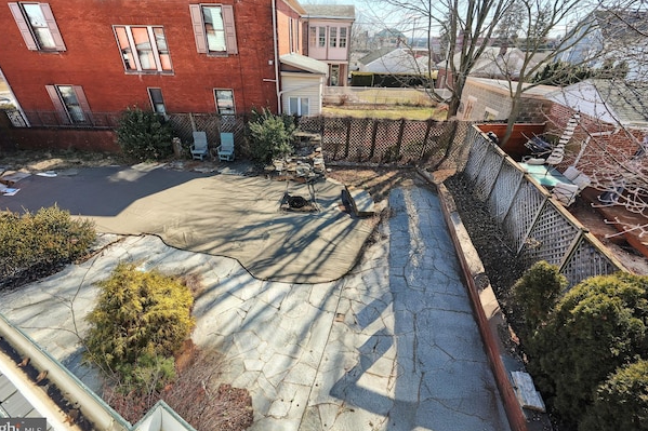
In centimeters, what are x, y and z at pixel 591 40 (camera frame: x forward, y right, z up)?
(778, 742, 488)

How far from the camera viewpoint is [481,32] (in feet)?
31.5

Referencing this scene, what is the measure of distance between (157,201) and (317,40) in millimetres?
19891

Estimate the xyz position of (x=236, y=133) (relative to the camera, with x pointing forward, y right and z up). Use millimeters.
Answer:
(10350, -3335, 3126)

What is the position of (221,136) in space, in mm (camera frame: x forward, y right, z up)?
(10231, -3868, 2972)

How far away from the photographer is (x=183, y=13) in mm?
9847

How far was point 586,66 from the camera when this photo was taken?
8046mm

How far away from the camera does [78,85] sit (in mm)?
11243

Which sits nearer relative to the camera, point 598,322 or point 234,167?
point 598,322

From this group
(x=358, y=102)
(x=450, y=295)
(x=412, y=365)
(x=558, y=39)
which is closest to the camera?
(x=412, y=365)

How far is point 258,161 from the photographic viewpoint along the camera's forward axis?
9.92 meters

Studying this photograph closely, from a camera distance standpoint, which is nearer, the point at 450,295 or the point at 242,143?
the point at 450,295

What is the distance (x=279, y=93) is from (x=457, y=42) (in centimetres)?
774

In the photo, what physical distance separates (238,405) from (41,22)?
50.3ft

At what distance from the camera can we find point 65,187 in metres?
8.05

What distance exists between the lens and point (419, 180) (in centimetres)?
909

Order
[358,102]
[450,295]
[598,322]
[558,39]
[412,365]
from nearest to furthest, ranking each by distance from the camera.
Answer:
[598,322] → [412,365] → [450,295] → [558,39] → [358,102]

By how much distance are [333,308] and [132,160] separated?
31.9 ft

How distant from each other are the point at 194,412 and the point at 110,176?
8.67 meters

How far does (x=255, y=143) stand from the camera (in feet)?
31.5

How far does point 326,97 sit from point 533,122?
13564 mm

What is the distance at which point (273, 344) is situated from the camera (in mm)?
4039

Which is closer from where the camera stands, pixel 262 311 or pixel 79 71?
pixel 262 311
